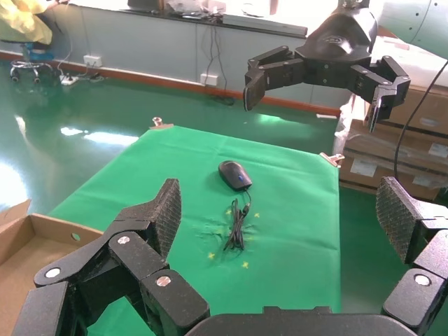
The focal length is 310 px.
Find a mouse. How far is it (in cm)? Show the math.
Pixel: (232, 171)
Edges: (225, 181), (244, 169)
Span in pixels = sqrt((244 - 225)^2 + (181 - 169)^2) = 22 px
Physical span: about 5.4 cm
Depth = focal length * physical span / span in pixels = 310 * 5.4 / 22 = 76.1 cm
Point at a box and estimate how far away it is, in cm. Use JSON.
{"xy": [9, 248], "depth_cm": 50.0}
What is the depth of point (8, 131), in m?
2.199
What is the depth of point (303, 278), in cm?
52.7
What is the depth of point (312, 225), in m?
0.635
